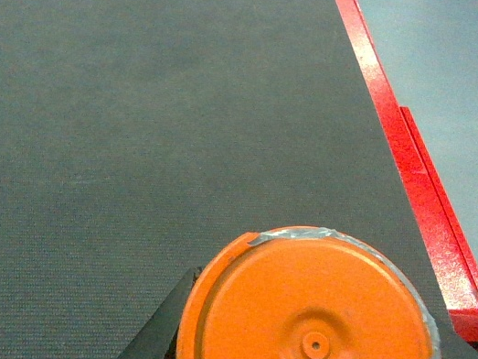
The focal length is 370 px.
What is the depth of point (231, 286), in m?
0.066
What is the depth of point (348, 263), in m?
0.066
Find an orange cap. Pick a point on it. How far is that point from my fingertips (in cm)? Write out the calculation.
Where the fingertips would meet: at (280, 283), depth ≈ 10.1 cm
Orange cap: at (302, 320), depth ≈ 6.4 cm
Forward = object depth - fingertip depth = 6.4 - 10.1 = -3.7 cm
Right of the fingertips ≈ 0.0 cm
Down from the fingertips ≈ -0.2 cm
Total distance = √(forward² + right² + down²) = √((-3.7)² + 0.0² + (-0.2)²) = 3.7 cm
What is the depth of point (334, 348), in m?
0.063
